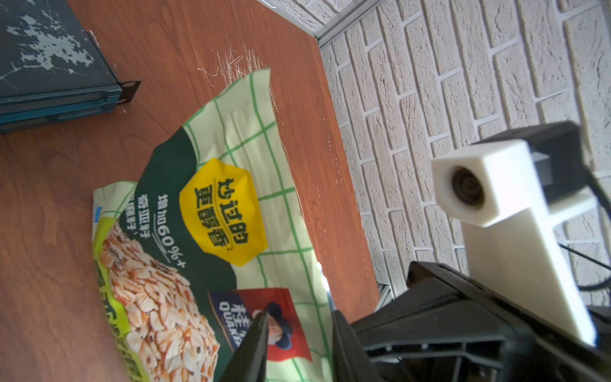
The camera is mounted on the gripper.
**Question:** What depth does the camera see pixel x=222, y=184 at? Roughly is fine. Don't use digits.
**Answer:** nine centimetres

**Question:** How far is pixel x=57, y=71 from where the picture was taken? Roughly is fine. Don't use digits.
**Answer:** sixteen centimetres

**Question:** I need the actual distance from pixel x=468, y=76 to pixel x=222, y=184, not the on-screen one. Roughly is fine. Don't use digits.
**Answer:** sixty centimetres

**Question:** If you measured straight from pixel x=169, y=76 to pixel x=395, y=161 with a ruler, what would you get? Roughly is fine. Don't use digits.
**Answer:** fifty-three centimetres

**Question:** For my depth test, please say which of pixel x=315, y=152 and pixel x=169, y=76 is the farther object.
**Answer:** pixel x=315, y=152

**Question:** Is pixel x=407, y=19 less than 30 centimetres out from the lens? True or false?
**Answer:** false

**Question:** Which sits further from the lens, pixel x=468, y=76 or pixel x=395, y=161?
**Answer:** pixel x=395, y=161

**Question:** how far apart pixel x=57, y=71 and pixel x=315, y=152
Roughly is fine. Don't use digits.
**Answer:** forty-three centimetres

